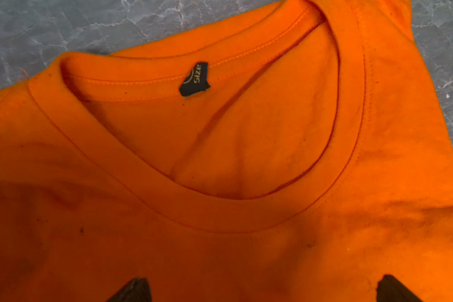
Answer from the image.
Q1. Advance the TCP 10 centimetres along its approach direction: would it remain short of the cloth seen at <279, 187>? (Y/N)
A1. N

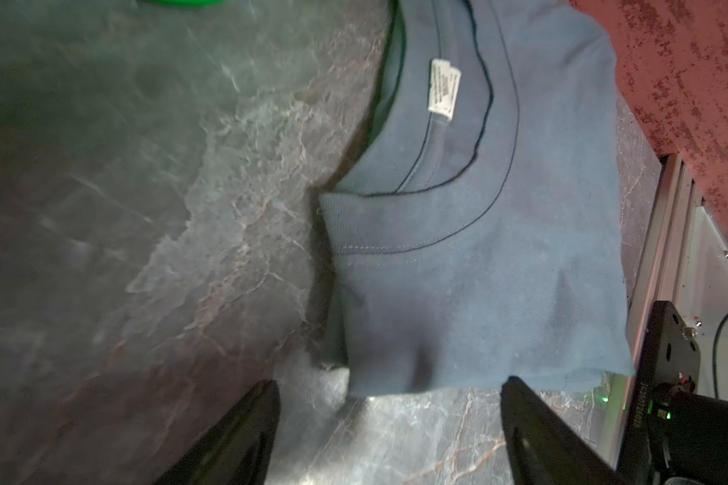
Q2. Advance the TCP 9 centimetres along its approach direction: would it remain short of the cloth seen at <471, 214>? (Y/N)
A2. N

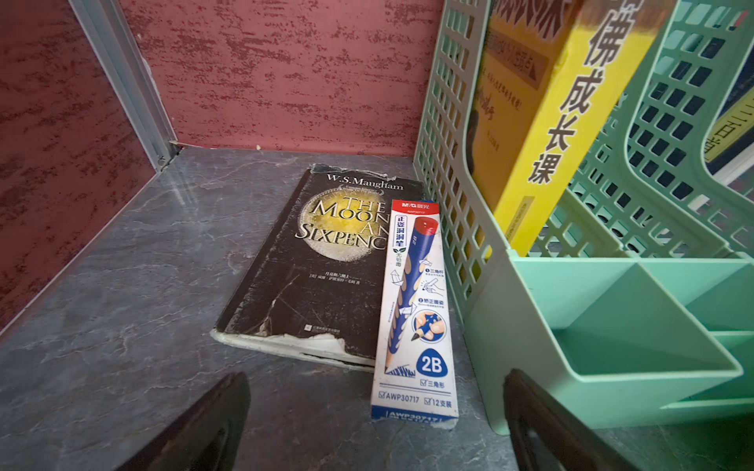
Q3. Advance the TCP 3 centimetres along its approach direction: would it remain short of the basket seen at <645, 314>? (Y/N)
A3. Y

